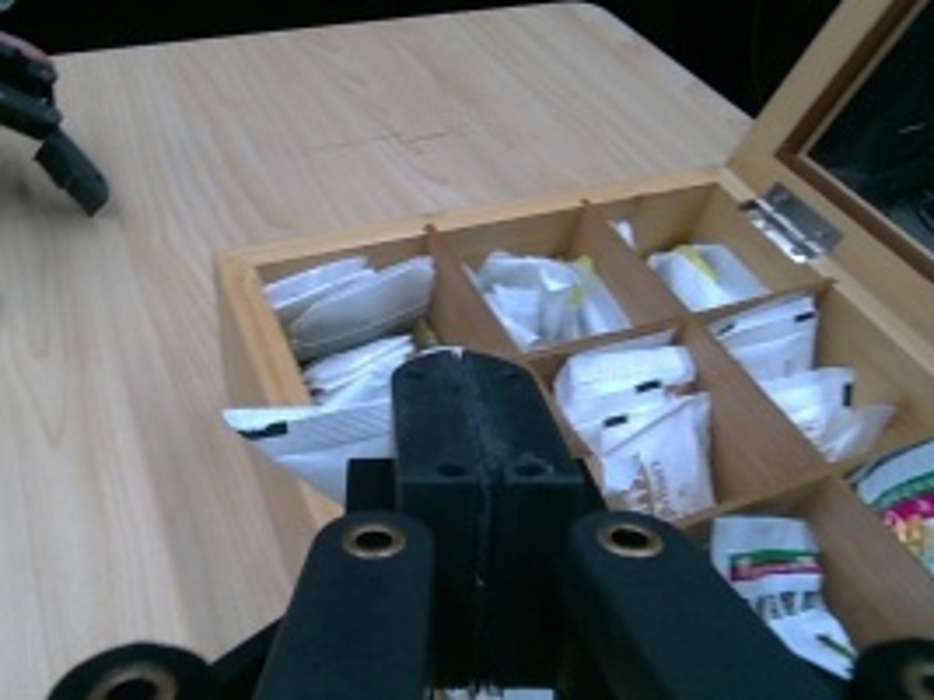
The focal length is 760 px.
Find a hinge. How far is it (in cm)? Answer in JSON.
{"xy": [799, 229], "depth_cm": 31.0}
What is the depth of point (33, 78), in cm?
36.3
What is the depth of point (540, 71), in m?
0.543
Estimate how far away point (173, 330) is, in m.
0.342
